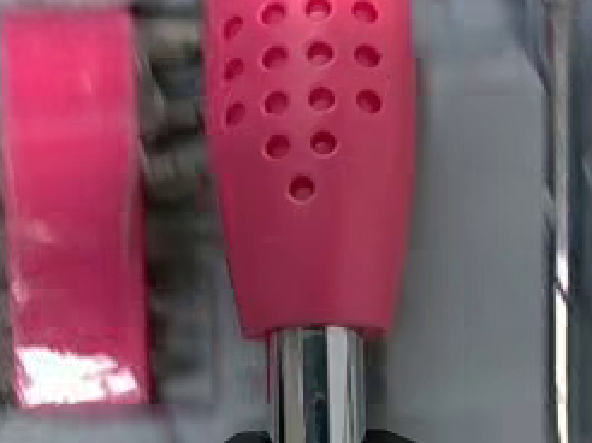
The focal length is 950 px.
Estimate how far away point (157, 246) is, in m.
0.12
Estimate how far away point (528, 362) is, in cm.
11.4
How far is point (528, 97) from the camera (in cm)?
11.2
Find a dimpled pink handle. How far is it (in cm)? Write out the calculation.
Pixel: (311, 66)
Endpoints: (208, 62), (412, 62)
Size in the image = 412 - 208 = 204 px
True size ~ 2.1 cm
Distance from the camera = focal length * true size / size in the image = 950 * 2.1 / 204 = 9.8 cm
